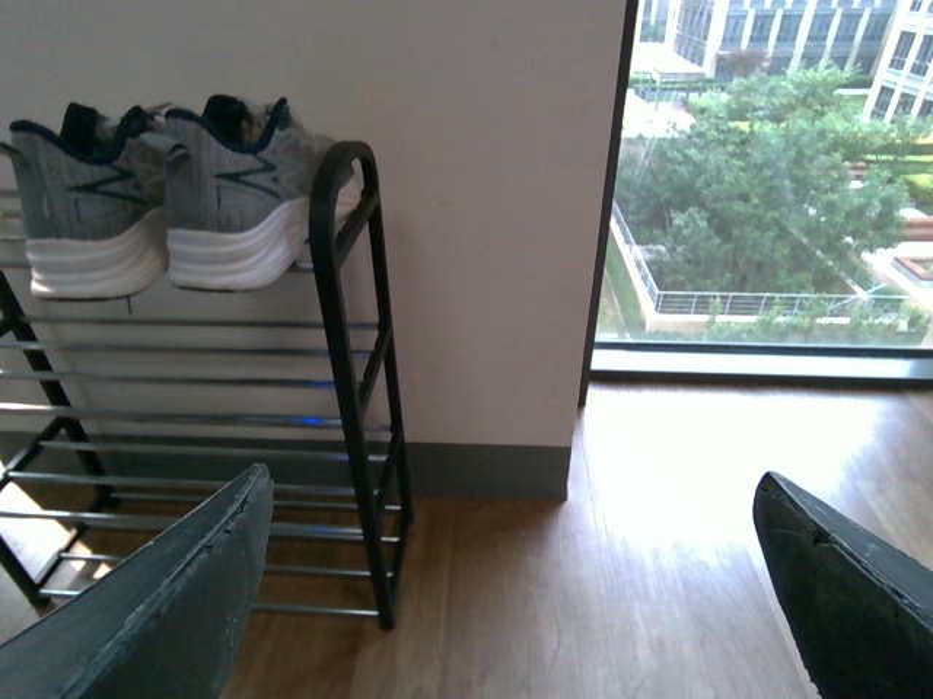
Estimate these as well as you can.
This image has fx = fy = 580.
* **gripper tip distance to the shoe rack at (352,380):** 37 centimetres.
